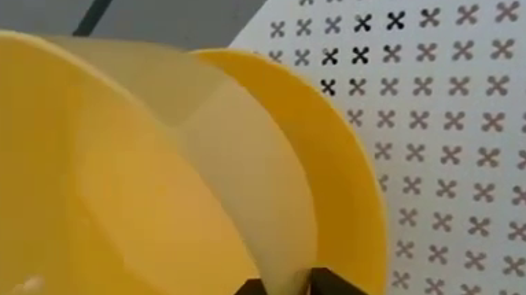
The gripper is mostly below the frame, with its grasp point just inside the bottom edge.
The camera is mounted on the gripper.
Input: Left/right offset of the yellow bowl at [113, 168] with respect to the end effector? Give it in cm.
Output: Left: 5.7 cm.
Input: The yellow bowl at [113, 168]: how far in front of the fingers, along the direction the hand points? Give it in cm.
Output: 5.3 cm.
